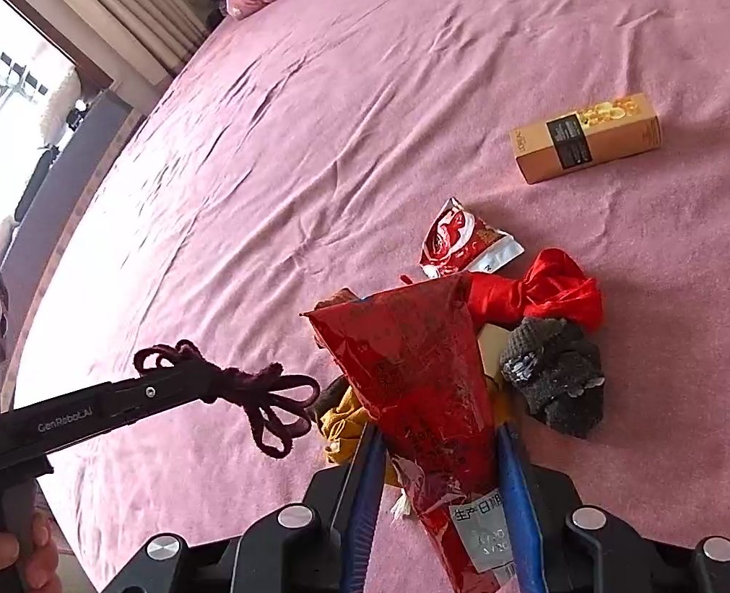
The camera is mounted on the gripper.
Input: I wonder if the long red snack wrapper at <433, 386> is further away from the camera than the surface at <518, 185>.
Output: no
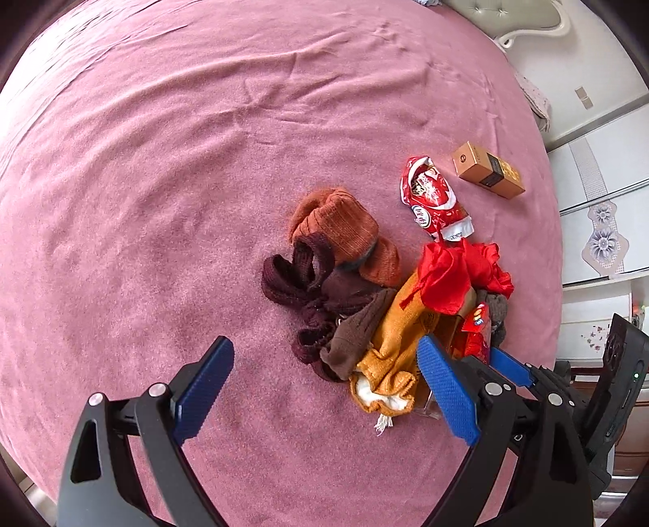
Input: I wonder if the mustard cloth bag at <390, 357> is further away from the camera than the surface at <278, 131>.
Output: no
